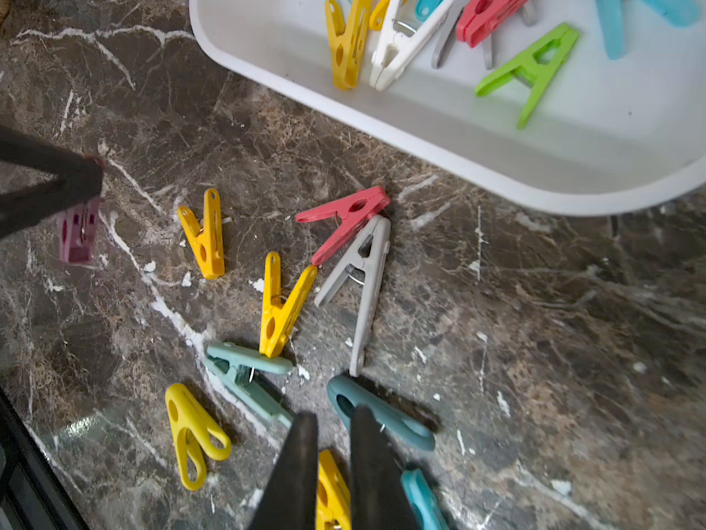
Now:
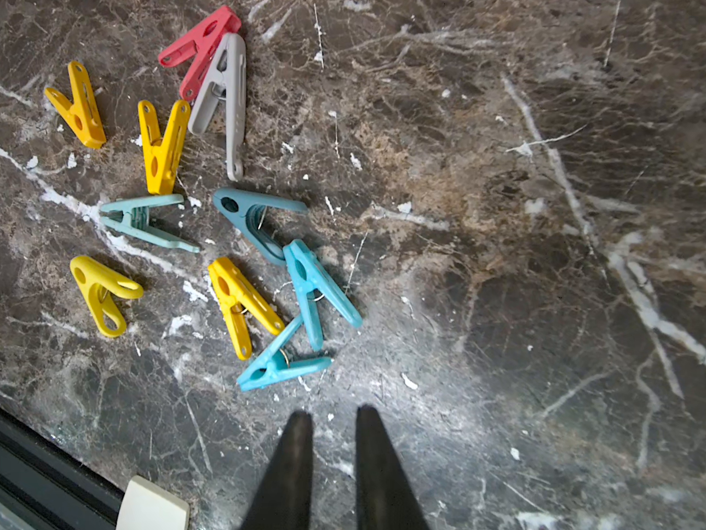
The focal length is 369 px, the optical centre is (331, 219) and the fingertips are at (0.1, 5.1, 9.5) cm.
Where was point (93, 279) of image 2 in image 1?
[185, 422]
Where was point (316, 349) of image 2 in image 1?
out of view
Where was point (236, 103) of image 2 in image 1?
[373, 293]
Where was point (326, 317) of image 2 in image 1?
out of view
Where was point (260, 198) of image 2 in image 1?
[379, 405]
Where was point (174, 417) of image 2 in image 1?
out of view
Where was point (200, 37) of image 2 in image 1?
[345, 211]
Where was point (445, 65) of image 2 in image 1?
[643, 332]
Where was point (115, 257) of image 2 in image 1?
[210, 396]
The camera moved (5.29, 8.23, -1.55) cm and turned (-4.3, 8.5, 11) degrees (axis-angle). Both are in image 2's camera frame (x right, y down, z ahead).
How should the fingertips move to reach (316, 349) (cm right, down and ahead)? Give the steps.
Match in image 1: out of view, so can't triangulate
Depth: about 20.3 cm
Right of the camera: about -0.8 cm
Down from the camera: about 6.6 cm
Offset = (right, down, depth) - fingertips = (-0.8, 6.6, 20.3) - (0.1, 5.1, 9.5) = (-0.9, 1.5, 10.8) cm
Between the fingers? no
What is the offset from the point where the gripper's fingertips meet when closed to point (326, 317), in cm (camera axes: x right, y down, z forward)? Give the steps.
Match in image 1: out of view, so can't triangulate
Depth: about 20.9 cm
Right of the camera: about -0.3 cm
Down from the camera: about 5.2 cm
Offset = (right, down, depth) - fingertips = (-0.3, 5.2, 20.9) - (0.1, 5.1, 9.5) = (-0.4, 0.1, 11.4) cm
Between the fingers? no
